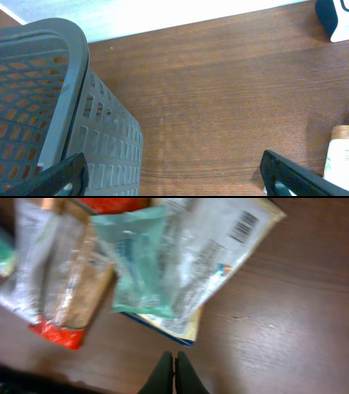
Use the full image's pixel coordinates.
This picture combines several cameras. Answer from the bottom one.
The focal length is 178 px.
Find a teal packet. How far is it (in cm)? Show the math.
Location: (136, 263)
Edges: (129, 212), (133, 312)
Size in the image = sqrt((133 - 129)^2 + (312 - 212)^2) = 100 px
Physical size ≈ 12.1 cm
Depth = focal length * physical size / size in the image = 178 * 12.1 / 100 = 21.5 cm
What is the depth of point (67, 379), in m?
0.383
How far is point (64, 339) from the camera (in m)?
0.289
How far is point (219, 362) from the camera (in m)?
0.301
